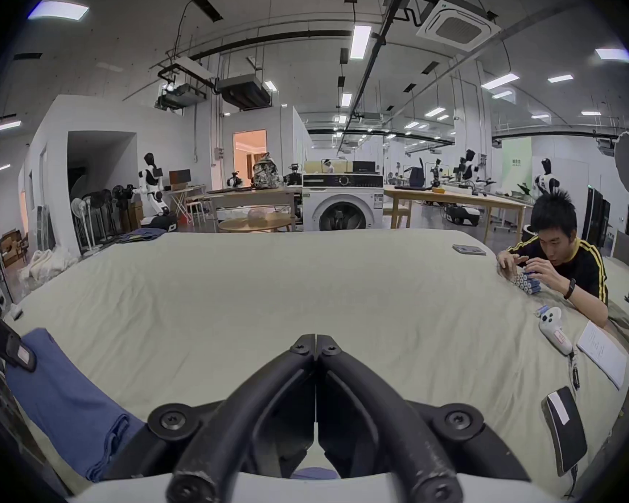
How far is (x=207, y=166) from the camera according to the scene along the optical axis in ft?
17.404

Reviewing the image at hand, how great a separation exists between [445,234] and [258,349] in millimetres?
1029

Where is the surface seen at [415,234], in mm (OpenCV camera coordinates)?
(489, -79, 921)

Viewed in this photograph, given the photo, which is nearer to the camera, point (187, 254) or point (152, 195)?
point (187, 254)

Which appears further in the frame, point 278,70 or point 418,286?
point 278,70

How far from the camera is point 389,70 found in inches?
214.39

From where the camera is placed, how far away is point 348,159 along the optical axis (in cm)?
770.9

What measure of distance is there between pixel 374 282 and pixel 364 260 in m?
0.146

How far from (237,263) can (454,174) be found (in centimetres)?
612.3

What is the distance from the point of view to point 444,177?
17.877 ft

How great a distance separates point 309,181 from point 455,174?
17.248 ft

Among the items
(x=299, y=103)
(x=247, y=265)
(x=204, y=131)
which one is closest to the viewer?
(x=247, y=265)

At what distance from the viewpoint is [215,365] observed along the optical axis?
0.287m

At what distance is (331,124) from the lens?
7699mm

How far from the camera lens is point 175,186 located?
4.354m

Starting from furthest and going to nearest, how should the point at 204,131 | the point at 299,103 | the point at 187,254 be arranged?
the point at 299,103 → the point at 204,131 → the point at 187,254

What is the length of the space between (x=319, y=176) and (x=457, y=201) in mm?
1144

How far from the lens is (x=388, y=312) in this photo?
0.415 metres

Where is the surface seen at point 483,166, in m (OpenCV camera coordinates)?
(5.187, -2.575, 4.562)

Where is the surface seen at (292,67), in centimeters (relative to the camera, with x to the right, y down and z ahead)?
(-79.4, -667.6, 548.1)

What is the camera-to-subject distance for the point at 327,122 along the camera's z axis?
767.6 centimetres

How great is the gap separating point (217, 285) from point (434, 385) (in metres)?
0.547

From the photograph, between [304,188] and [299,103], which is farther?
[299,103]
